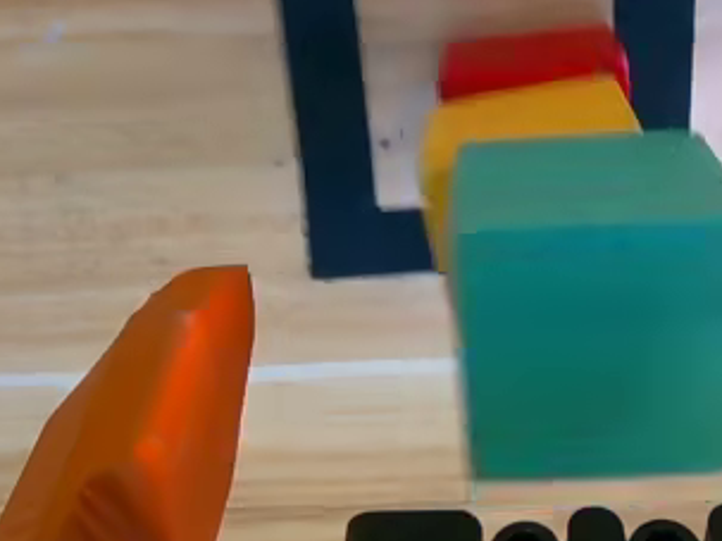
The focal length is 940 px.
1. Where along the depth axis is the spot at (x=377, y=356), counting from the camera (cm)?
approximately 27.2 centimetres
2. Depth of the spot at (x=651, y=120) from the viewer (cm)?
approximately 23.2 centimetres
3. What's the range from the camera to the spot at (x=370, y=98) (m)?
approximately 0.240 metres
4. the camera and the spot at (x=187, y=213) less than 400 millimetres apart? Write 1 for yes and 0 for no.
1
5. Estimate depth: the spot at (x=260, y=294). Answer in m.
approximately 0.269 metres
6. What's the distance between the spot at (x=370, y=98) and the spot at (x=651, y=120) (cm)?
approximately 7.2 centimetres
